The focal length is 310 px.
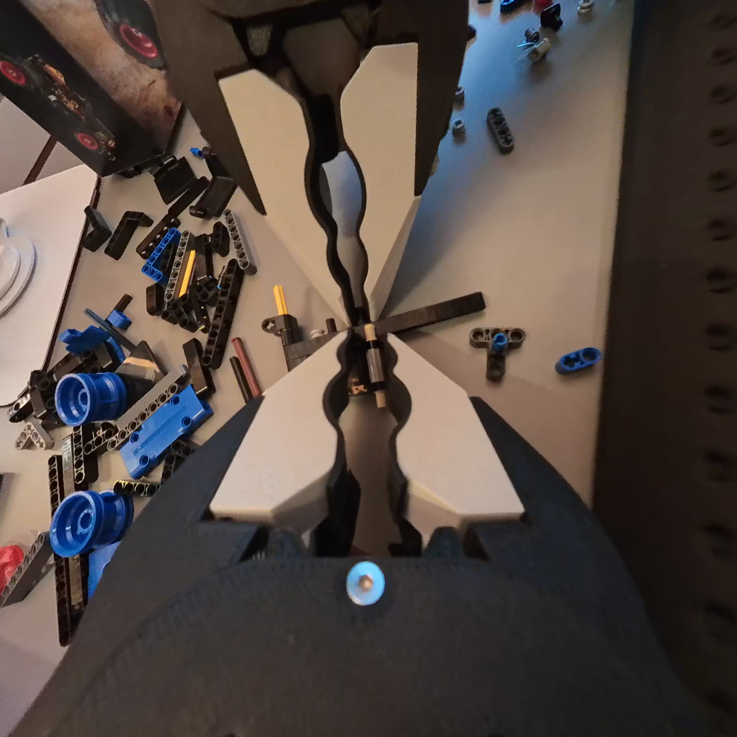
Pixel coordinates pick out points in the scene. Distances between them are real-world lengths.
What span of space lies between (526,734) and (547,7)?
0.32 meters

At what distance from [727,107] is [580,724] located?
0.689 ft

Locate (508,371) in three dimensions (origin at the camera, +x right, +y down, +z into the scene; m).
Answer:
(0.063, 0.001, 0.140)

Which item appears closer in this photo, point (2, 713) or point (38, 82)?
point (2, 713)

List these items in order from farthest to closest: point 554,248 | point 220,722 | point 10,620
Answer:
point 10,620 > point 554,248 > point 220,722

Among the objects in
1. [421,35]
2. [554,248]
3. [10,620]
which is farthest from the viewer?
[10,620]

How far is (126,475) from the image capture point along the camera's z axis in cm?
18.2

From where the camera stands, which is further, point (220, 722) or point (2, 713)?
point (2, 713)

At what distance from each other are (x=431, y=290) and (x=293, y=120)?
93 mm

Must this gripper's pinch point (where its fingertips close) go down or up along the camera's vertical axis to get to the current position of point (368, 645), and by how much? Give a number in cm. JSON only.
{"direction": "down", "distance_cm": 5.4}

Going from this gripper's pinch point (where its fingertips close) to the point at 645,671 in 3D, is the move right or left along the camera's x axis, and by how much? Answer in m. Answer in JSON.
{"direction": "right", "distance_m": 0.039}

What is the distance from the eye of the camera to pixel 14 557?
18.2 cm

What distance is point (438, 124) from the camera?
0.10m

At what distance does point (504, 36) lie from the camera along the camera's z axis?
0.20 meters

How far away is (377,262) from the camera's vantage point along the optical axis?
0.432 feet

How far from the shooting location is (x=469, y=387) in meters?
0.14

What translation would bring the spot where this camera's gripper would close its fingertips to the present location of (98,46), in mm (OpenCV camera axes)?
(-179, -198, 54)

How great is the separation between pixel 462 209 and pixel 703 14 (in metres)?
0.13

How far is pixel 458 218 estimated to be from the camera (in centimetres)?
16.9

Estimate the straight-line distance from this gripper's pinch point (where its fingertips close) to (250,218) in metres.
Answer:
0.14

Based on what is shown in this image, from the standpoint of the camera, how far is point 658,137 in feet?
0.44

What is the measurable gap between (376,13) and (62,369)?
25.6cm

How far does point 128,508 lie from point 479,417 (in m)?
0.20

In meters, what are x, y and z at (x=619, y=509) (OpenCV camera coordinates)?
(0.088, 0.049, 0.108)

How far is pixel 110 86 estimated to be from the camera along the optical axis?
0.21 meters

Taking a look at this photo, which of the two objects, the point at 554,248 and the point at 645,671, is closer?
the point at 645,671

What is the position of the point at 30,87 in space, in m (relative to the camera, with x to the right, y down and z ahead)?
(-0.224, -0.187, 0.205)
